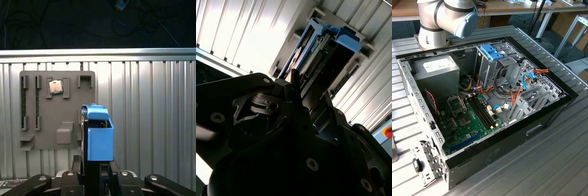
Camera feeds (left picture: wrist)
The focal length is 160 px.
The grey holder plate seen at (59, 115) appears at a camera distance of 44.1 cm.
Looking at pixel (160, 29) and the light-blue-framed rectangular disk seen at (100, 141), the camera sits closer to the light-blue-framed rectangular disk seen at (100, 141).
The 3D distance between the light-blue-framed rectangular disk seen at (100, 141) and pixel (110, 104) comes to 34.9 cm.
